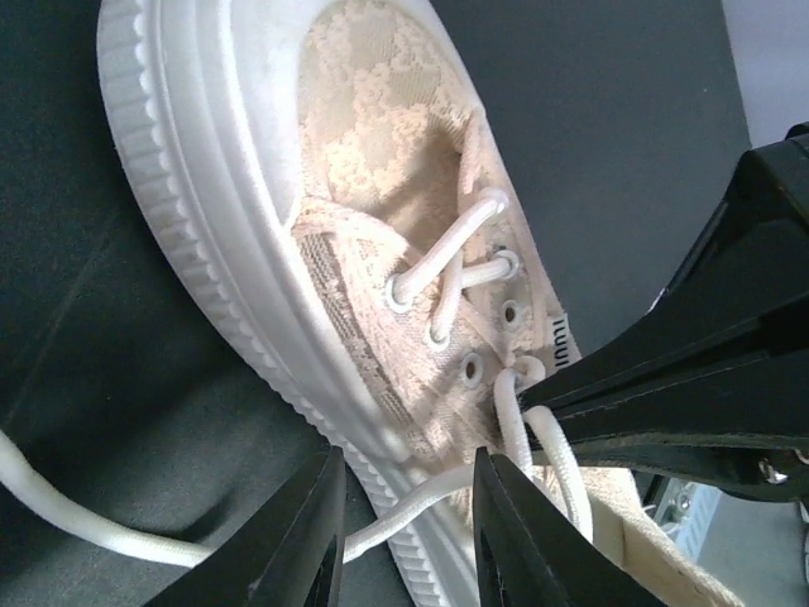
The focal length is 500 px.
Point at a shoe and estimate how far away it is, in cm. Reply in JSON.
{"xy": [321, 186], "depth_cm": 10.3}
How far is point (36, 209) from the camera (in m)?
0.11
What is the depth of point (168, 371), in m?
0.12
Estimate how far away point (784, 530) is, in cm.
51.1
